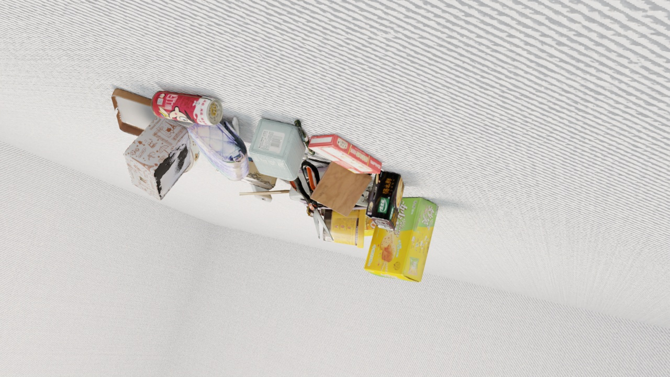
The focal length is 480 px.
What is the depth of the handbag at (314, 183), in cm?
122.8
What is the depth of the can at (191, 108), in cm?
93.0
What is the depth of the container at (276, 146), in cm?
98.0
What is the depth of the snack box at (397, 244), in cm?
126.5
